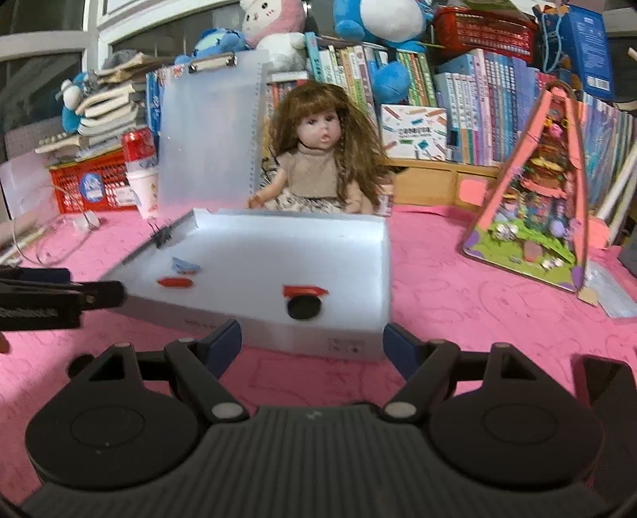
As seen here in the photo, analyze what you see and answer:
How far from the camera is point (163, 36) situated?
0.634 meters

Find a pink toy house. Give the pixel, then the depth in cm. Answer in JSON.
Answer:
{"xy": [550, 191], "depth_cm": 27.0}

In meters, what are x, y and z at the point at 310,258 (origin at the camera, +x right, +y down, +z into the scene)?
(-0.006, 0.004, 0.365)

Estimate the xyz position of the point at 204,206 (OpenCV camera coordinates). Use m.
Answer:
(-0.199, -0.086, 0.504)

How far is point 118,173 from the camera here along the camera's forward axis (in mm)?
548

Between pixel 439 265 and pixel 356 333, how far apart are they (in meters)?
0.195

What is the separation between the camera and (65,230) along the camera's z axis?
1.635ft

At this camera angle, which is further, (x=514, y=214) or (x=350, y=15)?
(x=350, y=15)

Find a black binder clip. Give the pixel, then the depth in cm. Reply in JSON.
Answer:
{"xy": [162, 236], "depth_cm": 37.2}

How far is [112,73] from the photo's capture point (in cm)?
44.6

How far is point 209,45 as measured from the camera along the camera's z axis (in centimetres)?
48.5

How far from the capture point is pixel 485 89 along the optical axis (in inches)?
16.53

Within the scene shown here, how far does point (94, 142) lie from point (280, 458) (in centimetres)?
74.9

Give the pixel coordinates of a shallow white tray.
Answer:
[382, 255]

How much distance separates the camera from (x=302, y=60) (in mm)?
495

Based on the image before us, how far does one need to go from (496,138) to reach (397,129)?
0.208 m

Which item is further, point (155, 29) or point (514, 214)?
point (155, 29)

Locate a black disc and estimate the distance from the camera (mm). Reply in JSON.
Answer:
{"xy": [305, 308], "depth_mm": 278}

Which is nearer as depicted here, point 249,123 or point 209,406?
point 209,406

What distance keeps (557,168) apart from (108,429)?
0.415 meters

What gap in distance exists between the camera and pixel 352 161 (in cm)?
43.3

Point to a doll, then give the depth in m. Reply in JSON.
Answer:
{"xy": [319, 159], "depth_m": 0.440}
